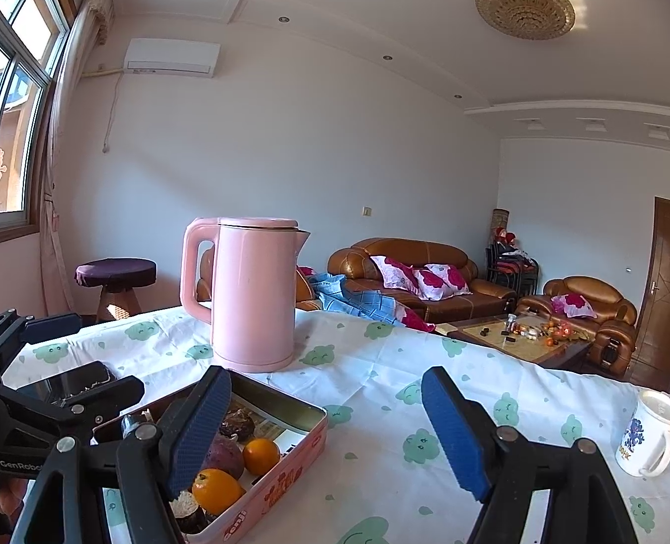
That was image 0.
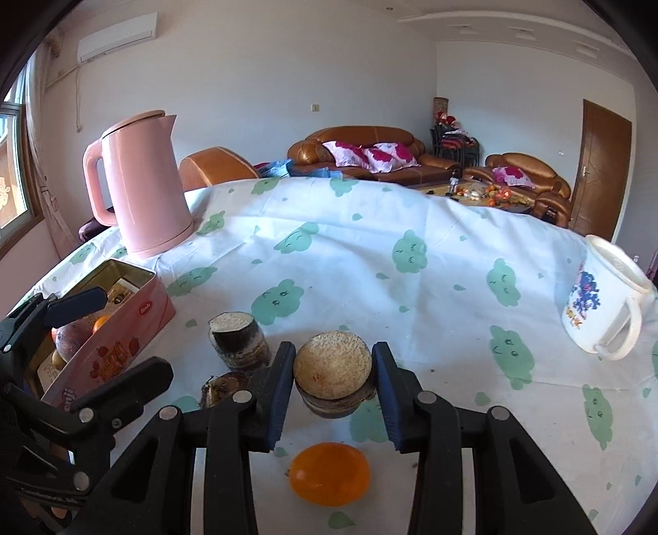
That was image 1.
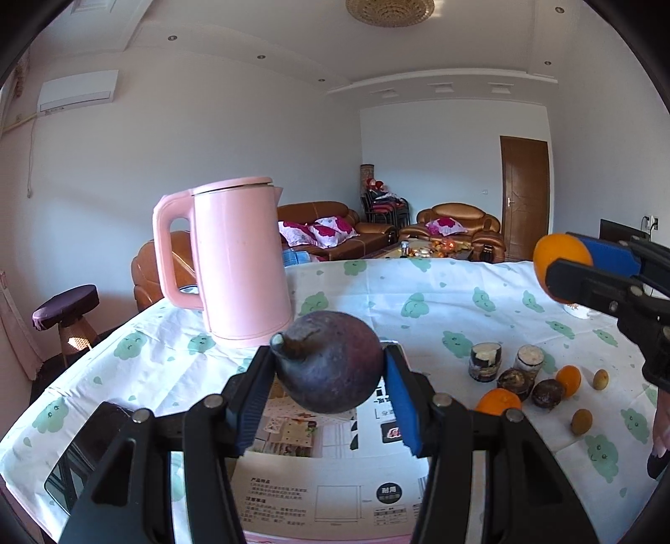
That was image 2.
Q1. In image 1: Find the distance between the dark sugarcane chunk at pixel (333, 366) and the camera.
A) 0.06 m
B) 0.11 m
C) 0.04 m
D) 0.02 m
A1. B

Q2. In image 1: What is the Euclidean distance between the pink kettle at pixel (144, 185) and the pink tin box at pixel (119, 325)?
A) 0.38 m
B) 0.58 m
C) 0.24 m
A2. C

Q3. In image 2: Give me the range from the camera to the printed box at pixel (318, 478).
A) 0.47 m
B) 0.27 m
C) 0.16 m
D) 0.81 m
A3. C

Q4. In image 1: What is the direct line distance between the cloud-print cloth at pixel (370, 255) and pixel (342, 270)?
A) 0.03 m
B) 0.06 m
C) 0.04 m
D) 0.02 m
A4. C

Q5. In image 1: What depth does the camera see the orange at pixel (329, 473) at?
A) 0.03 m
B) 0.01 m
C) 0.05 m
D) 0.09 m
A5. D

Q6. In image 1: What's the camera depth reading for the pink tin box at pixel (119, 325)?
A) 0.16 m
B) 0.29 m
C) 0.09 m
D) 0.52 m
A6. A

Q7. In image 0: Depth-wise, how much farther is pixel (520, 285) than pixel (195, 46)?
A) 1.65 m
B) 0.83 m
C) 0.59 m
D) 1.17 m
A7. A

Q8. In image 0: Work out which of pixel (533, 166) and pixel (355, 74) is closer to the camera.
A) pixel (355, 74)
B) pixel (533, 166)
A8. A

